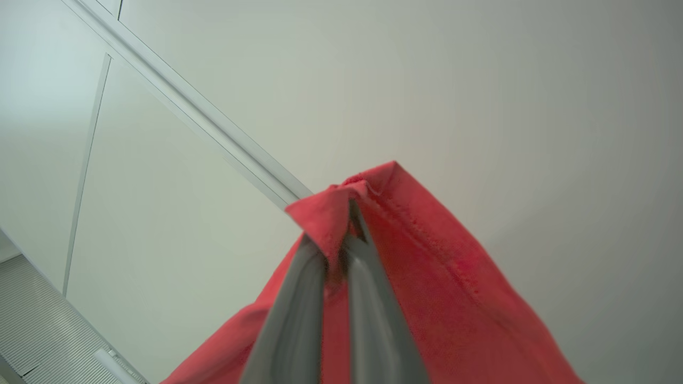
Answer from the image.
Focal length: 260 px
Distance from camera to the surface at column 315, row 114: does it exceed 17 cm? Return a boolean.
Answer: True
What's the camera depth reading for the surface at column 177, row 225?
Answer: About 58.7 cm
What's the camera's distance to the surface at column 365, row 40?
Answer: About 34.3 cm
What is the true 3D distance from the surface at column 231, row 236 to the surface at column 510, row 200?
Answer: About 49.7 cm
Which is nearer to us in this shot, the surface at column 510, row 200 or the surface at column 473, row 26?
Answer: The surface at column 473, row 26
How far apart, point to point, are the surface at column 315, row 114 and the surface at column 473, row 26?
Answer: About 23.0 cm
